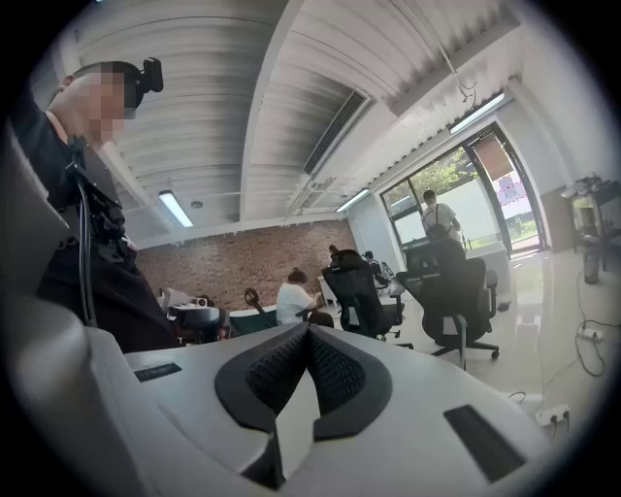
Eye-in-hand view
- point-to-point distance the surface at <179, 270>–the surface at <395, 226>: 8.89 meters.
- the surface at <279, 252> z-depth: 5.94 meters.
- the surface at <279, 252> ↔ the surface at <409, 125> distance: 6.15 meters.
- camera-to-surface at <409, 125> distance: 2.86 meters.
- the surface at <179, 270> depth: 4.20 meters.
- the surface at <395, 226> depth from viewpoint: 6.11 meters.
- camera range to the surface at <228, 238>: 5.21 meters.
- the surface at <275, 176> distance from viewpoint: 3.92 meters.
